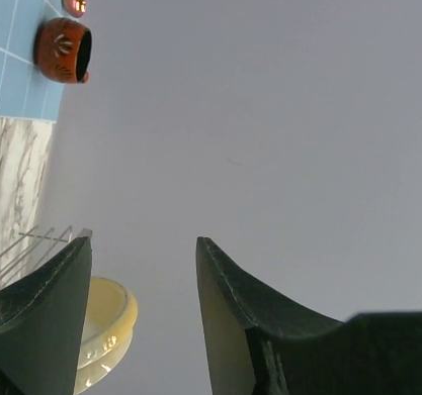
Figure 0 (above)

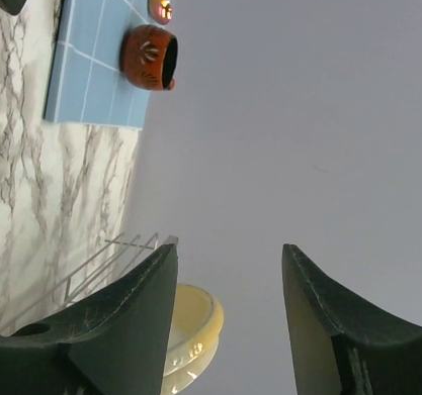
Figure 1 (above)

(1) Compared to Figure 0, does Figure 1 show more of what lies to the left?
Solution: yes
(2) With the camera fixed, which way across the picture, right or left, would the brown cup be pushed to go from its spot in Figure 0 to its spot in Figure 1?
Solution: right
